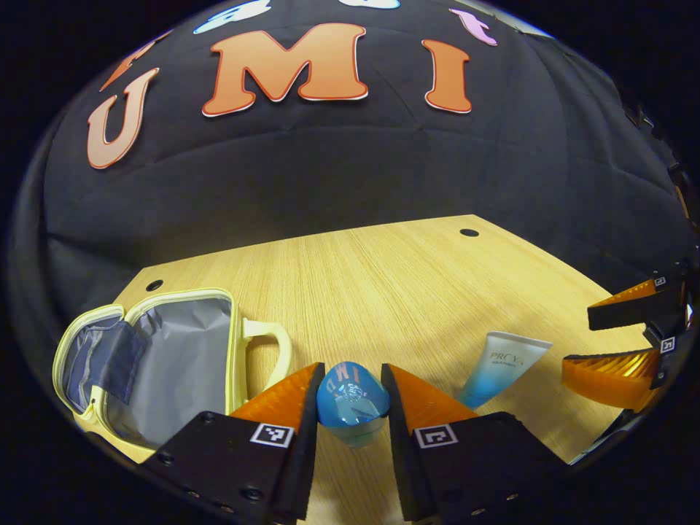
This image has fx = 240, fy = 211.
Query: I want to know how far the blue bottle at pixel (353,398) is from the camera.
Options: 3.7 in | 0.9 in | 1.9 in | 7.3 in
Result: 3.7 in
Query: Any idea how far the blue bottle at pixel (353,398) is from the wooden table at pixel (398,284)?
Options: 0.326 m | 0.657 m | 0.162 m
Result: 0.326 m
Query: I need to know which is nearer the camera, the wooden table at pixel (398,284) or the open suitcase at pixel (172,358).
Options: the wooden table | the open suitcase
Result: the open suitcase
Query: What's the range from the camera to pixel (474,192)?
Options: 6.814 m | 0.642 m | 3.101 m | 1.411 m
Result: 0.642 m
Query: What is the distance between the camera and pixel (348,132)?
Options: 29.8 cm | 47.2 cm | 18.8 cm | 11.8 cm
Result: 47.2 cm
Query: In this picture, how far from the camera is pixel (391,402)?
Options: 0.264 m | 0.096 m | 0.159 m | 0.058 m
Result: 0.096 m
